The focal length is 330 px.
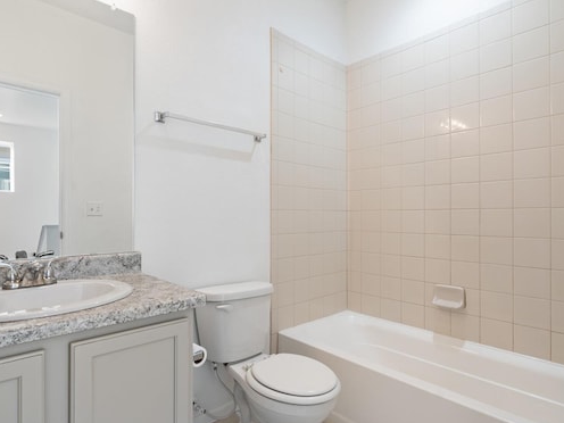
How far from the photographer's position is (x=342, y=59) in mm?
2590

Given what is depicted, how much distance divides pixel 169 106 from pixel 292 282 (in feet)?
4.19

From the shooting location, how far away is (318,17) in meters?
2.40

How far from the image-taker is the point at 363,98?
2513 mm

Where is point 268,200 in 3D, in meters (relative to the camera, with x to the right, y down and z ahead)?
(-0.09, -0.06, 2.05)

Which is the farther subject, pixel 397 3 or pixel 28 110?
pixel 397 3

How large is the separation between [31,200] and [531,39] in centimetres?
246

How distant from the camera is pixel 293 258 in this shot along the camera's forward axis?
2.18 m

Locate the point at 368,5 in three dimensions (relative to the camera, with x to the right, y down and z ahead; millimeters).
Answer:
(613, -1474, 2497)

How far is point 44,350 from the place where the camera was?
2.55 ft

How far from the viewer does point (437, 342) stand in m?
2.03

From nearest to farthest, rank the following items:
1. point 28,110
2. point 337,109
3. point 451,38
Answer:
point 28,110 < point 451,38 < point 337,109

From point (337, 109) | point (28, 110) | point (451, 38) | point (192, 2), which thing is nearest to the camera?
point (28, 110)

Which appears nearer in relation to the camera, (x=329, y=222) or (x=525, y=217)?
(x=525, y=217)

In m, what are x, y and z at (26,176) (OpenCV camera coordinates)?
(-0.96, -0.13, 1.20)

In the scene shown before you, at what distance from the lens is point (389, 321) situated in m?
2.32

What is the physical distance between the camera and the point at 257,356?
67.3 inches

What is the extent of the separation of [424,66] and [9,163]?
2287 millimetres

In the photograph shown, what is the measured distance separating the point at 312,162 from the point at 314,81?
56 centimetres

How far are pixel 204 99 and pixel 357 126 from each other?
1.25 meters

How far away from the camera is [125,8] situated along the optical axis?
1455 millimetres

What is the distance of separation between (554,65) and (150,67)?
196 cm

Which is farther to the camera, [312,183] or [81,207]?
[312,183]
